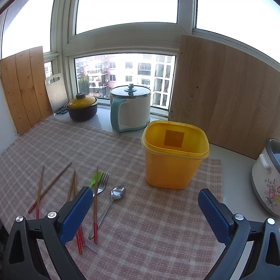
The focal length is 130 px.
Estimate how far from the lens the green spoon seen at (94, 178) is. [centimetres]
34.5
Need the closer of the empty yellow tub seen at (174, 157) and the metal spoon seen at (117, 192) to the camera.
empty yellow tub
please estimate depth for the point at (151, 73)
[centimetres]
59.8
